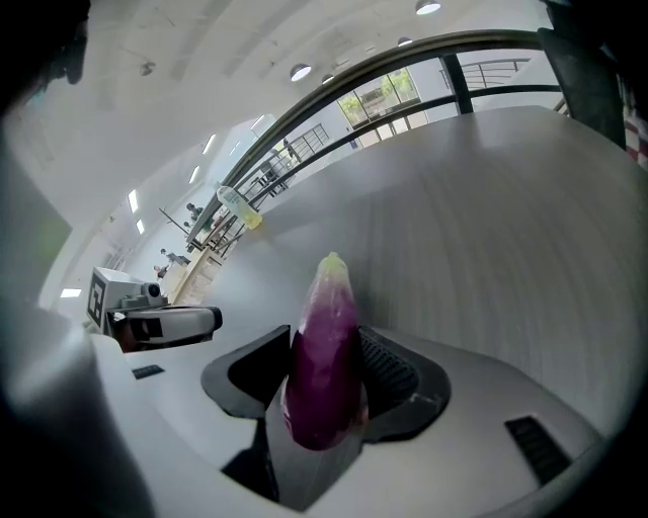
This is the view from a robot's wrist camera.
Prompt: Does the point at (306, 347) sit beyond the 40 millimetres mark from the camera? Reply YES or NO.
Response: YES.

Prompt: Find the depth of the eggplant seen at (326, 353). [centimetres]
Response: Roughly 8 centimetres.

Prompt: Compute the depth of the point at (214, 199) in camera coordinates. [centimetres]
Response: The camera is 101 centimetres from the point at (214, 199).

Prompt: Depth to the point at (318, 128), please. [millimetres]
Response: It's roughly 5061 millimetres from the lens.

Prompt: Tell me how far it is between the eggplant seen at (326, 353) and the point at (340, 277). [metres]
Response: Roughly 0.06 metres.

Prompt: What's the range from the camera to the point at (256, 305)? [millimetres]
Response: Around 237 millimetres.

